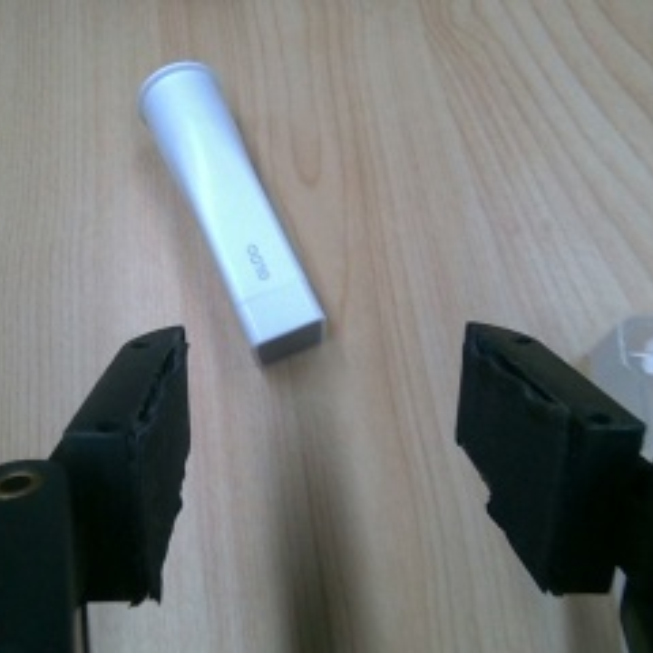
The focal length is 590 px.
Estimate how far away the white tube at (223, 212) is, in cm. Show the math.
True span ~ 1.9 cm
Endpoints: (199, 224), (266, 192)
Span in pixels = sqrt((266 - 199)**2 + (224 - 192)**2) = 74 px
Depth = focal length * true span / span in pixels = 590 * 1.9 / 74 = 15.1 cm
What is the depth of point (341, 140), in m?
0.18
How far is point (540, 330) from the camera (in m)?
0.16
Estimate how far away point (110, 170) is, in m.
0.19
